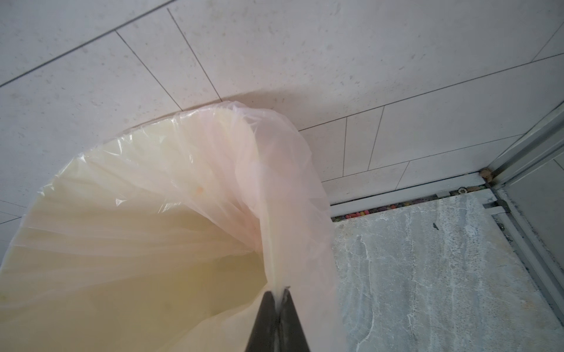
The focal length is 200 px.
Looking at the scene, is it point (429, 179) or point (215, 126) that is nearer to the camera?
point (215, 126)

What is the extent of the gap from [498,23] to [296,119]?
159mm

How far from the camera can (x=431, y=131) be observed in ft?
0.794

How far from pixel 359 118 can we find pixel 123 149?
242 millimetres

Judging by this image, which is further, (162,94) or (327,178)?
(327,178)

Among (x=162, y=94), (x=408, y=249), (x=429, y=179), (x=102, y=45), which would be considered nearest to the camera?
(x=102, y=45)

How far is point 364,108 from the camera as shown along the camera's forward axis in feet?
0.663

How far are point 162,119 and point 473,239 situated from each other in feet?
1.423

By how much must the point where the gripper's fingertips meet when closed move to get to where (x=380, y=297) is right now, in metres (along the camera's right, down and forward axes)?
(0.164, 0.100, 0.201)

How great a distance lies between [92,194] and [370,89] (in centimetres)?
29.7

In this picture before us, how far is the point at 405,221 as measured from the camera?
1.073 feet

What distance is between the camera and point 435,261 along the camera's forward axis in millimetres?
294

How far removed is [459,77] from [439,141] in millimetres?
102

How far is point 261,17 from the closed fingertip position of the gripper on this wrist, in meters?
0.160

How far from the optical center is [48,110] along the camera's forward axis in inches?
6.54

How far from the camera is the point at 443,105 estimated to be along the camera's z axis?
20.8 cm

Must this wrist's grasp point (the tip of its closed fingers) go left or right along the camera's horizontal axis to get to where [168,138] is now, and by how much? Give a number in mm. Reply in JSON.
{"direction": "left", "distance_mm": 96}

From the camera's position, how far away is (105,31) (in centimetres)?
12.7

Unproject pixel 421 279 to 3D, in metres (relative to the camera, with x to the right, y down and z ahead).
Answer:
(0.221, 0.122, 0.291)

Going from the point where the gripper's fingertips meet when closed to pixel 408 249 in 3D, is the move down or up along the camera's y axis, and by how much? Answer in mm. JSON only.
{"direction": "down", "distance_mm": 37}

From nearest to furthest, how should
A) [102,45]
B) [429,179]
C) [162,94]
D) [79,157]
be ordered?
[102,45] < [162,94] < [79,157] < [429,179]

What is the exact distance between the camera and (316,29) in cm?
13.7

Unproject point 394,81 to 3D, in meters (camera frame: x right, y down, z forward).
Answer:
(0.111, -0.092, 0.178)

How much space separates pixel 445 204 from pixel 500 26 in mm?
246

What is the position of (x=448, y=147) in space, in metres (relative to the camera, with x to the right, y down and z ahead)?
(0.244, -0.056, 0.273)

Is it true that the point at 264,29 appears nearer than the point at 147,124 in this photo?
Yes

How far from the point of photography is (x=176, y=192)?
0.729ft
